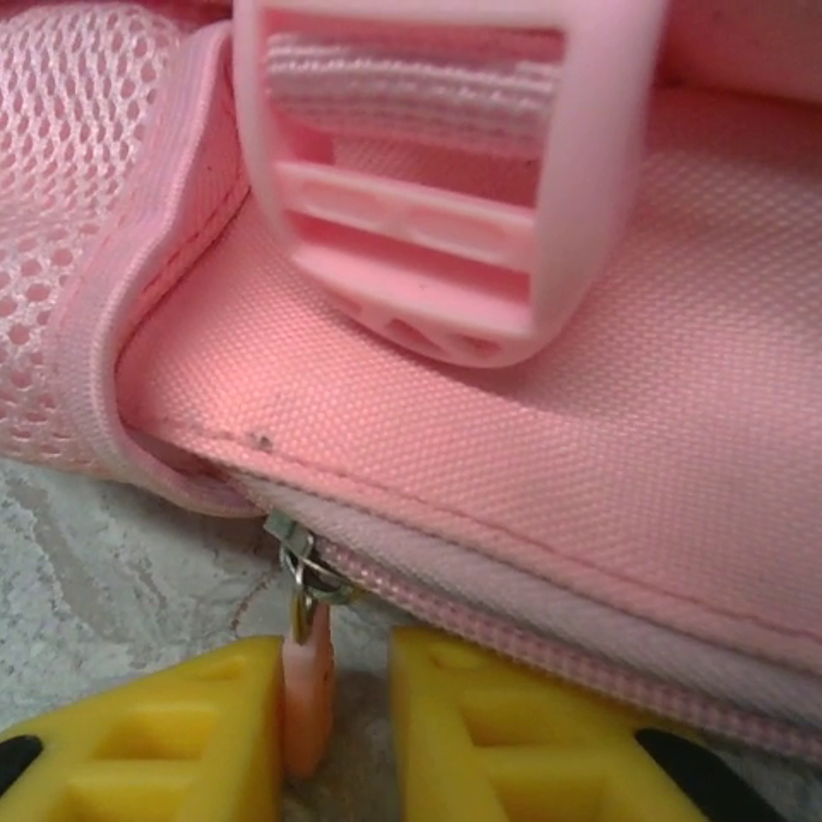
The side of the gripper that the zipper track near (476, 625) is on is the right.
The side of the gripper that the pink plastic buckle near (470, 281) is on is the right.
